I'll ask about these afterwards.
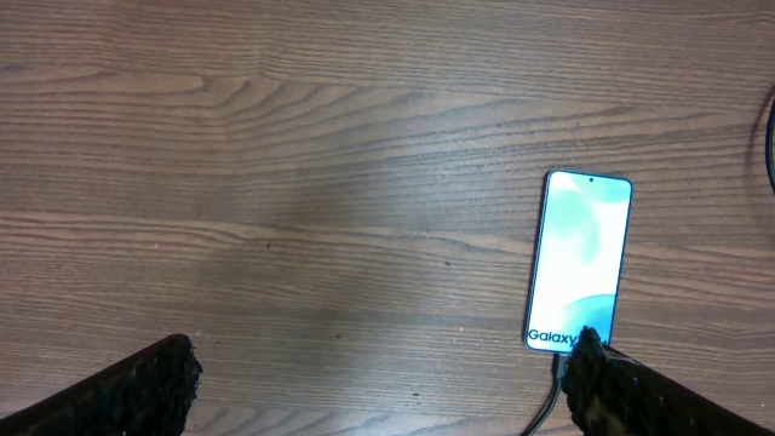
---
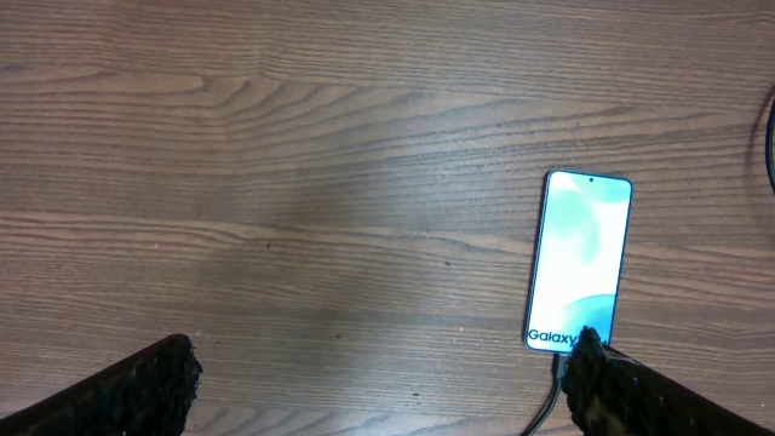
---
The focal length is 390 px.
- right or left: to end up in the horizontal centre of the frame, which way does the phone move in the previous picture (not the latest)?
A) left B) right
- A)
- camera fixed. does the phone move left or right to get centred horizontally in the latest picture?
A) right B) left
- B)
